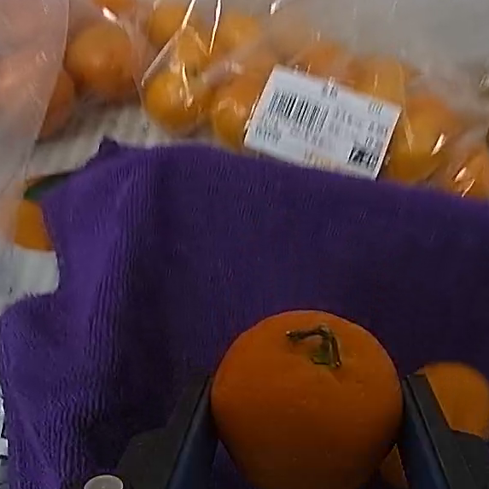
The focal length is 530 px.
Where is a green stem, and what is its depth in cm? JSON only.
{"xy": [325, 349], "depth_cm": 10.4}
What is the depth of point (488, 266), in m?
0.191
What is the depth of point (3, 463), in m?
0.121
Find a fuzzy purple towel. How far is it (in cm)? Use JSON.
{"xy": [401, 277], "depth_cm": 18.4}
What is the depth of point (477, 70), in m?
0.249
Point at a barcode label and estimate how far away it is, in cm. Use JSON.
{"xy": [316, 107], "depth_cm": 21.1}
